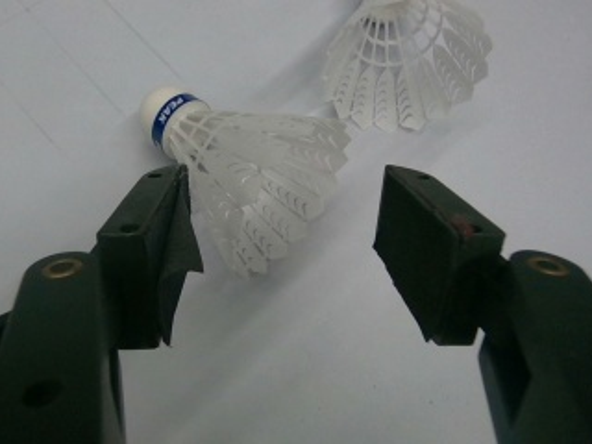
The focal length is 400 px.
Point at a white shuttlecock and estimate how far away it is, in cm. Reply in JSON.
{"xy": [411, 45], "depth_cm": 18.4}
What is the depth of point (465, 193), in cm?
18.2
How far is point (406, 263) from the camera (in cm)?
9.8
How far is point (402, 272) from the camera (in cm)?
9.9
